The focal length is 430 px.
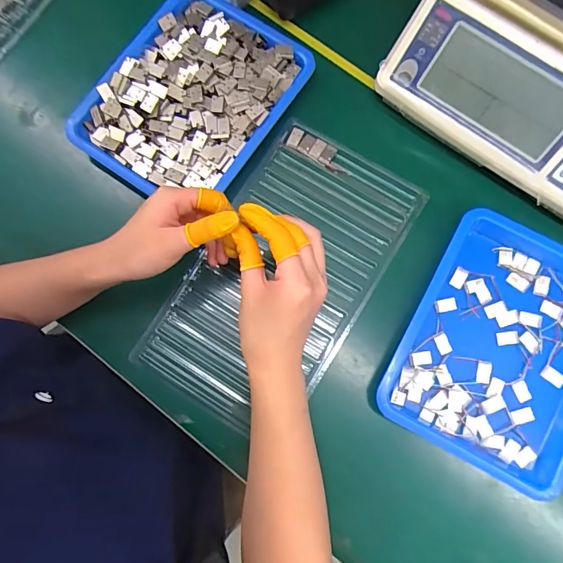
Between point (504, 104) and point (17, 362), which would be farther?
point (504, 104)

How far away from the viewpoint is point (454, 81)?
1.350 ft

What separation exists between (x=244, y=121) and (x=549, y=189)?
0.302m

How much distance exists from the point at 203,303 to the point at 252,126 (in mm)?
185

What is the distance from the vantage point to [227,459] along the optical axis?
399 millimetres

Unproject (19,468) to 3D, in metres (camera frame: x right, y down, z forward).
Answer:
(-0.139, 0.099, 0.227)

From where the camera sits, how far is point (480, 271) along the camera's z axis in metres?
0.422

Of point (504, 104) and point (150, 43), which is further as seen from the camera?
point (150, 43)

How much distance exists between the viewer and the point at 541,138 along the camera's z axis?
1.289ft

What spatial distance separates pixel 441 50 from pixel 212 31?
23.4cm

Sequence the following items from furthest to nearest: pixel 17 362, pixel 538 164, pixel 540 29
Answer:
pixel 538 164 → pixel 540 29 → pixel 17 362

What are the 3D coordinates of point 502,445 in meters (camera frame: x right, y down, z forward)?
(0.201, 0.149, 0.389)

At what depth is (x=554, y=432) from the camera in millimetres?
392

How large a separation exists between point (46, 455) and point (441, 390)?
32.1cm

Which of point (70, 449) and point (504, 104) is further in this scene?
point (504, 104)

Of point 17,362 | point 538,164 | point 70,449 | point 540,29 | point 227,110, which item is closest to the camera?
point 70,449

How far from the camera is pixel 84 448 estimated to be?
0.903ft

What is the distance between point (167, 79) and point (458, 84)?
0.949 feet

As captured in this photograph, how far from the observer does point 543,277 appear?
0.415 m

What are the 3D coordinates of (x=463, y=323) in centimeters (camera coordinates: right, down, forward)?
(17.5, 4.1, 41.3)

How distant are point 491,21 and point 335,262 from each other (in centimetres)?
25.2

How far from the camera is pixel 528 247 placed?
16.34 inches

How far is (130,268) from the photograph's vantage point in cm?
34.5
